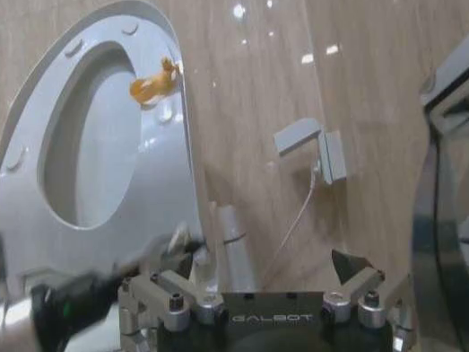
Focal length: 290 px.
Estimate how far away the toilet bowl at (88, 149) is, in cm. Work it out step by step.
Actual size ≈ 43.6 cm
Opposite edges: (58, 40), (119, 261)
Size in pixels = √((119 − 58)² + (261 − 40)²) = 229 px
Distance = focal length × actual size / size in pixels = 290 × 43.6 / 229 = 55.2 cm
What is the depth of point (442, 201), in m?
0.111
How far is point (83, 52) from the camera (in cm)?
61.3
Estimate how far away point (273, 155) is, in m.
0.783
